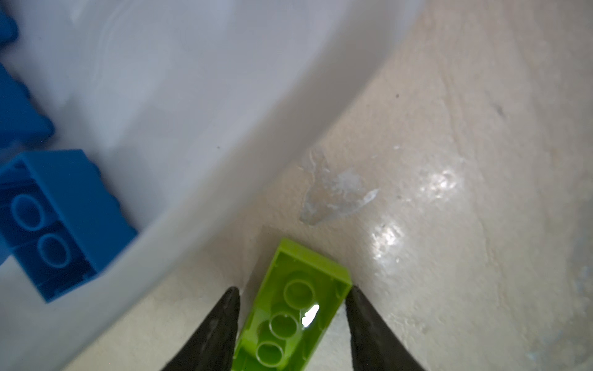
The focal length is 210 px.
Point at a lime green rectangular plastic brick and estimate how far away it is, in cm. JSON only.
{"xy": [307, 283], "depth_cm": 8.6}
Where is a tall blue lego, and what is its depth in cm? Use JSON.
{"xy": [66, 231], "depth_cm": 8.1}
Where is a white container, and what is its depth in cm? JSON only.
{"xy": [192, 91], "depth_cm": 8.5}
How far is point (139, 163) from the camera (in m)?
0.094
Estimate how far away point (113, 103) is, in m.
0.090
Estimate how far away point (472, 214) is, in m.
0.085
